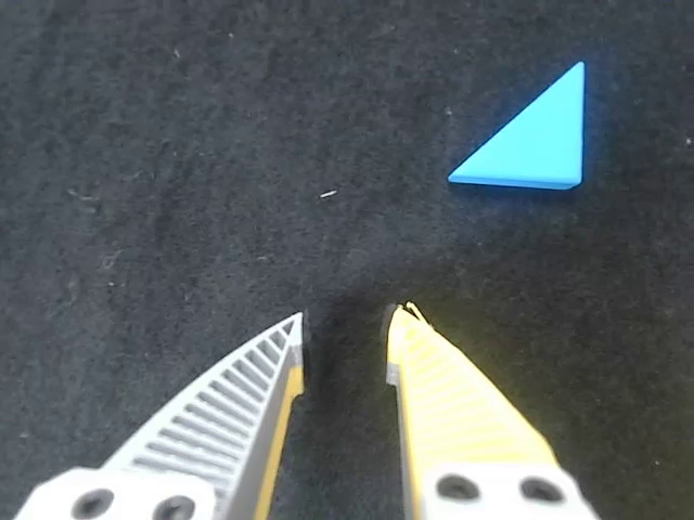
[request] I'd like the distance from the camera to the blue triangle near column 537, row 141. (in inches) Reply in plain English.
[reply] Along the camera's viewing axis, the blue triangle near column 537, row 141 is 5.1 inches out.
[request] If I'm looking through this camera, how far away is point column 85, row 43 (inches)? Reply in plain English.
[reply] Point column 85, row 43 sits 5.3 inches from the camera.
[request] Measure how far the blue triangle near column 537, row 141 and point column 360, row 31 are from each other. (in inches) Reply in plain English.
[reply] Measured point to point, the blue triangle near column 537, row 141 and point column 360, row 31 are 2.2 inches apart.
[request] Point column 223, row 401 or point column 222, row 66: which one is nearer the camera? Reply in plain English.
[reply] Of point column 222, row 66 and point column 223, row 401, the one nearer the lens is point column 223, row 401.
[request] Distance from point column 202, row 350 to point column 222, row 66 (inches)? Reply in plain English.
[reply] The 3D distance between point column 222, row 66 and point column 202, row 350 comes to 3.0 inches.
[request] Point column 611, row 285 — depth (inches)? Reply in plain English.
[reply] Point column 611, row 285 is at a depth of 5.4 inches.
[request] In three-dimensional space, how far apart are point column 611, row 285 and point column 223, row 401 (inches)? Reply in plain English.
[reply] Measured in 3D, the distance from point column 611, row 285 to point column 223, row 401 is 4.3 inches.
